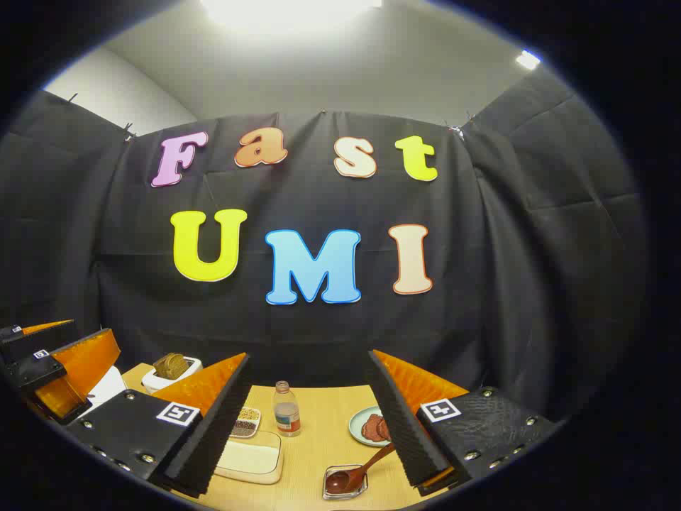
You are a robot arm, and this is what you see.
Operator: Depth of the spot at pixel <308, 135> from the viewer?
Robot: 93.7 cm.
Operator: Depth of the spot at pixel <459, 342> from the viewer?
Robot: 84.6 cm.
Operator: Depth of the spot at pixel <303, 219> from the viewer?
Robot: 87.2 cm.
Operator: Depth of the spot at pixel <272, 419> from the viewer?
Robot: 48.8 cm.
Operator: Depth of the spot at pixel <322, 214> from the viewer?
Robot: 88.7 cm.
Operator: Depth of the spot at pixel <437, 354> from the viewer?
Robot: 83.8 cm.
